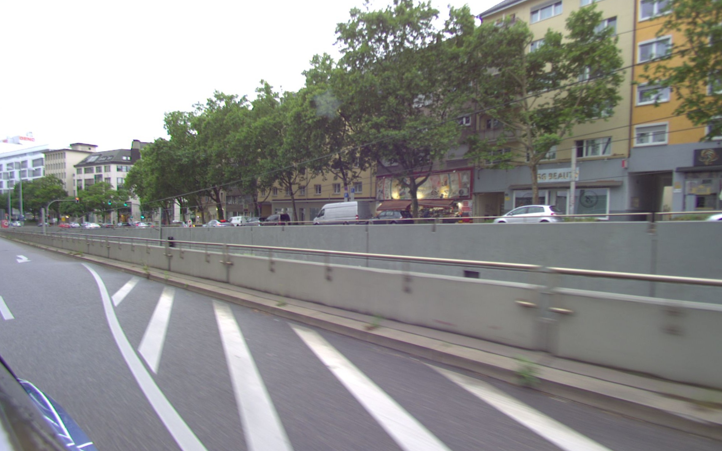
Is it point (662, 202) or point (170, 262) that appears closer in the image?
point (170, 262)

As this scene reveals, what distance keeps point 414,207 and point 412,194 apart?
1142 mm

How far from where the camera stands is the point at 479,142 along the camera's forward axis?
28.2 m

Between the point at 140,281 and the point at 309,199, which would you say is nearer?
the point at 140,281

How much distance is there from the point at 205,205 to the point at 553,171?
6860cm

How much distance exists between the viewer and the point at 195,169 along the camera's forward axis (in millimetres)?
54918

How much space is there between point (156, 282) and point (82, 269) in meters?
5.41

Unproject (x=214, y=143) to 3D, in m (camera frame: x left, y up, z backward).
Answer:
(18.75, 10.23, -48.12)

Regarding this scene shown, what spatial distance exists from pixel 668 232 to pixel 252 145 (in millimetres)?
38776

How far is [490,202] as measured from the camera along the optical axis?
3748cm

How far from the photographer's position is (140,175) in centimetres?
7698

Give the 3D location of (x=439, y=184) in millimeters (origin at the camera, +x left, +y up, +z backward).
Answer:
(-7807, 3923, -37596)

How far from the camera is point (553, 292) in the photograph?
11.5 meters

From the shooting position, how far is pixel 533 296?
11.9 meters

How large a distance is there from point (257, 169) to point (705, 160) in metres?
38.6

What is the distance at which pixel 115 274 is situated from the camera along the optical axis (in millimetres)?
11221

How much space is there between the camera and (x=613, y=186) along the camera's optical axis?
27.3m

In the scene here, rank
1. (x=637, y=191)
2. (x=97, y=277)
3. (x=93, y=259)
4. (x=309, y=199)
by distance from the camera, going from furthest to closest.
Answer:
(x=309, y=199), (x=637, y=191), (x=93, y=259), (x=97, y=277)

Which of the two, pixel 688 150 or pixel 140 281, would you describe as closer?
pixel 140 281

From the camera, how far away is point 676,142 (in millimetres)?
24706

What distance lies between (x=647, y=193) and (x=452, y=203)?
15.9 metres

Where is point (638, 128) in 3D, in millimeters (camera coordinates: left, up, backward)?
(-18911, 6422, -26141)

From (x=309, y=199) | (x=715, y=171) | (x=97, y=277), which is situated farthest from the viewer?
(x=309, y=199)
